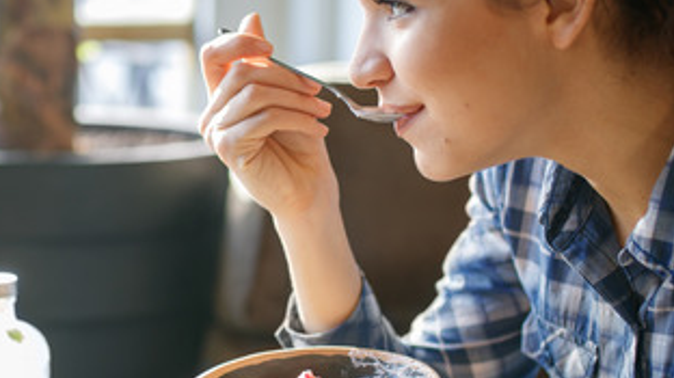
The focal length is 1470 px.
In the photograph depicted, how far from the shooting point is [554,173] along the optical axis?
128 cm

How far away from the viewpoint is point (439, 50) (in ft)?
3.71

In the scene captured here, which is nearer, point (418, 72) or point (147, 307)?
point (418, 72)

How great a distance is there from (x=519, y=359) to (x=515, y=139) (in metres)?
0.34

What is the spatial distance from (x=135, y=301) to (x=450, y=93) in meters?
1.20

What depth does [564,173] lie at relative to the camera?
1270mm

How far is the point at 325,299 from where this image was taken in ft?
4.47

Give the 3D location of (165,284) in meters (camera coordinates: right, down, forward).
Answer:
(-0.27, 0.15, 2.29)

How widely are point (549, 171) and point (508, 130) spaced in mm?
133

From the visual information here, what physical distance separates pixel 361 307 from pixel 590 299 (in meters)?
0.21

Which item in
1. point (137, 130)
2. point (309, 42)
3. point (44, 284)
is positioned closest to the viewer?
point (44, 284)

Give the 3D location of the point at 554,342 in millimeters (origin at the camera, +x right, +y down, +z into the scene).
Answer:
(193, 138, 1351)

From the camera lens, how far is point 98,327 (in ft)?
7.29

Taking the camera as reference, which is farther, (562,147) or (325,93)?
(325,93)

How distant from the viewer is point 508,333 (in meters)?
1.44

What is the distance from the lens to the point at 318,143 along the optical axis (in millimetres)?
1320

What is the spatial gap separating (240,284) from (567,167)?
3.66 feet

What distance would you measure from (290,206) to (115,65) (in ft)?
6.82

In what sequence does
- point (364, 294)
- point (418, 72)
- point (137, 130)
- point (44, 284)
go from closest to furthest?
point (418, 72)
point (364, 294)
point (44, 284)
point (137, 130)

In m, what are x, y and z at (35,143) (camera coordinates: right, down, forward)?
(-0.49, -0.08, 2.36)

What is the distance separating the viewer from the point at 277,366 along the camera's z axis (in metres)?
1.19

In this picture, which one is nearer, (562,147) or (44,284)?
(562,147)

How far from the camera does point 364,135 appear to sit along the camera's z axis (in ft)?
7.48
